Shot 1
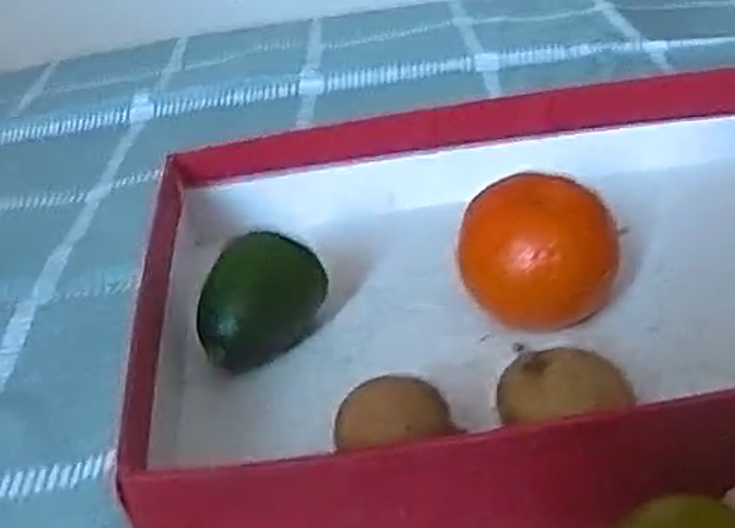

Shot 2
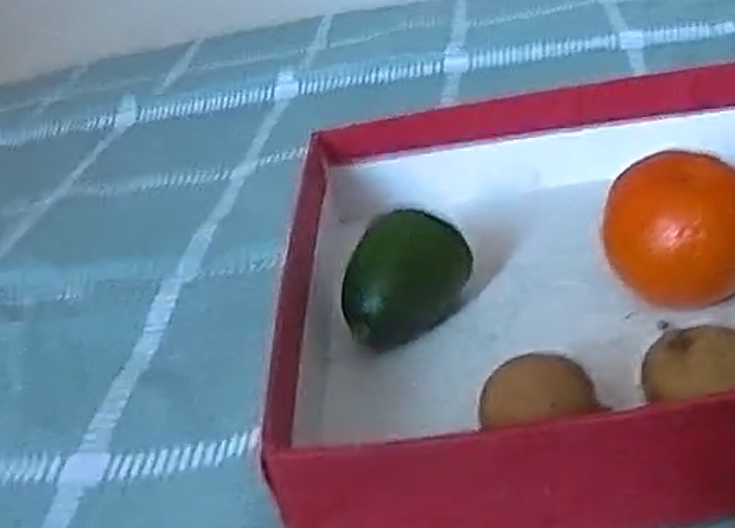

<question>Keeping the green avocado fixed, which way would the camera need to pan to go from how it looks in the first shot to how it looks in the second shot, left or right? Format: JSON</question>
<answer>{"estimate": "left"}</answer>
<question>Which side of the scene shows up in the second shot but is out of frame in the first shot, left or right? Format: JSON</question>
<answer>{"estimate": "left"}</answer>
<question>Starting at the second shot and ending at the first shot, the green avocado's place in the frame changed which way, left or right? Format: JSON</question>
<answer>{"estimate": "left"}</answer>
